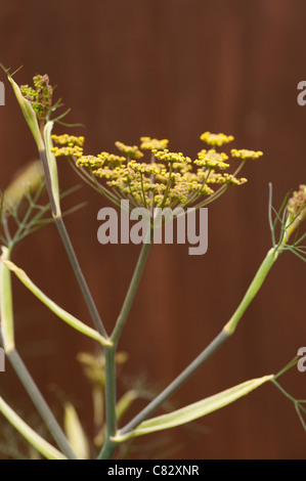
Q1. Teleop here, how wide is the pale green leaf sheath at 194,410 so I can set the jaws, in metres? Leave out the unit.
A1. 0.005

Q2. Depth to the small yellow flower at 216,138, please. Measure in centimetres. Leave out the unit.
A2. 26.0

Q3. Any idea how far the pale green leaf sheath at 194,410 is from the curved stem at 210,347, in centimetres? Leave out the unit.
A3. 2.3

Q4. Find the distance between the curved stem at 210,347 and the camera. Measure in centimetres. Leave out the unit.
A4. 25.7

